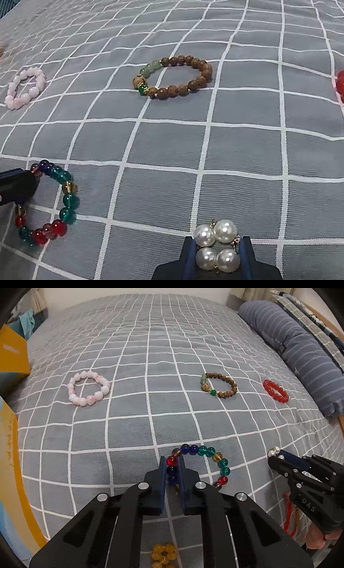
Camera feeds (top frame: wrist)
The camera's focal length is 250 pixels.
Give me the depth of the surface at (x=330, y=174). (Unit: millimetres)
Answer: about 123 mm
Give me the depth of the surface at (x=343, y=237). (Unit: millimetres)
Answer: about 99 mm
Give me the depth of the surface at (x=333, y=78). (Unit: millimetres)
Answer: about 174 mm
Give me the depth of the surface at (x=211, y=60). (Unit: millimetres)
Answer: about 211 mm
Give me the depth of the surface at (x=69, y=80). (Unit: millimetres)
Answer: about 248 mm
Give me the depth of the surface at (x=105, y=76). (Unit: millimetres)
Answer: about 231 mm
